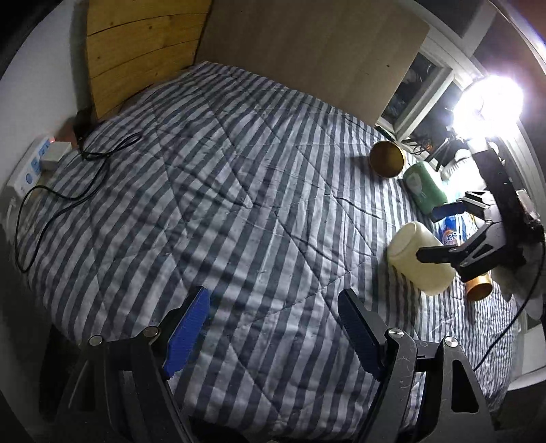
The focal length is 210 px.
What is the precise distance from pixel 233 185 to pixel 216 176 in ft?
0.082

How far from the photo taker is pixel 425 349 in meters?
0.061

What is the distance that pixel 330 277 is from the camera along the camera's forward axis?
0.233m

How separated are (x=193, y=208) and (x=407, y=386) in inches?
9.31

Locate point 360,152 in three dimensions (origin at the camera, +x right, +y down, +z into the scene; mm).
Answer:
(185, -172, 401)

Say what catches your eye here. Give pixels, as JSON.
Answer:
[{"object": "black cable", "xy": [70, 197]}]

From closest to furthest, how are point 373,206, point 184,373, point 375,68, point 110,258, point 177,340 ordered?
point 177,340
point 184,373
point 110,258
point 373,206
point 375,68

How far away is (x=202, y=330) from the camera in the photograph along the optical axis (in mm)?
169

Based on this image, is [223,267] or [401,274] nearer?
[223,267]

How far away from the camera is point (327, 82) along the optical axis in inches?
17.34

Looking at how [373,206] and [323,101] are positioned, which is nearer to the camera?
[373,206]

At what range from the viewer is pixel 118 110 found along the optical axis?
0.886 ft

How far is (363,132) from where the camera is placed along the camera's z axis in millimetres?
462

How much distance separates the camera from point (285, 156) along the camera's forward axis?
311 mm

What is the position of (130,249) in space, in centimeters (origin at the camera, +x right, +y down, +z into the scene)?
(-14.7, 1.8, 18.0)

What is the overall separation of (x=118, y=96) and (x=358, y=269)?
21.23 inches

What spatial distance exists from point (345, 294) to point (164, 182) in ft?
0.749

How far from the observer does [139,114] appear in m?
0.273
